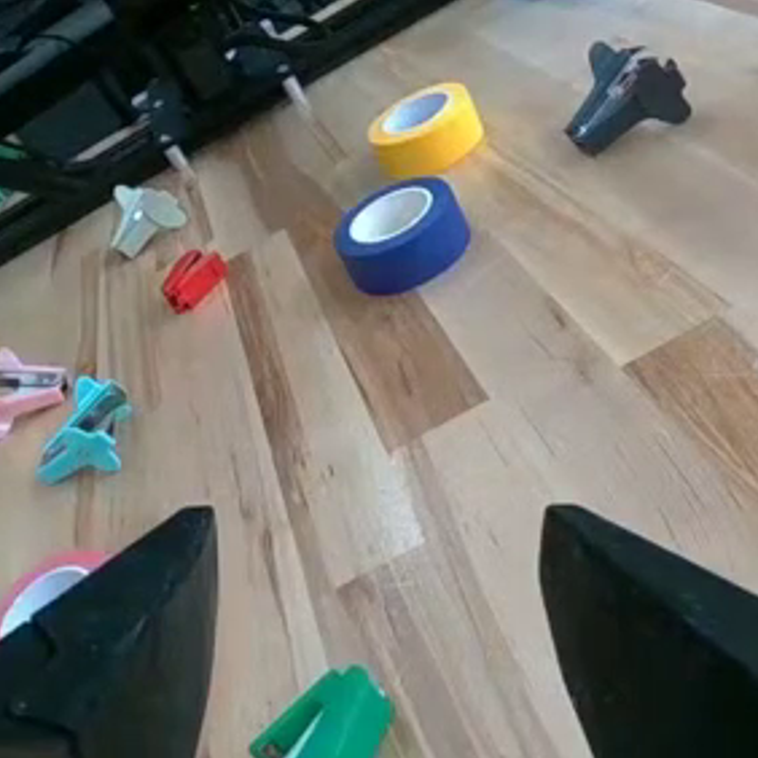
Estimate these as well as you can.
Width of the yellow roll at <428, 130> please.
60 millimetres
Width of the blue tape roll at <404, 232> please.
58 millimetres
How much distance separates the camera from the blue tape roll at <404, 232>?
397 millimetres
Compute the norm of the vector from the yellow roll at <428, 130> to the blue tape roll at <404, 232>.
103 millimetres
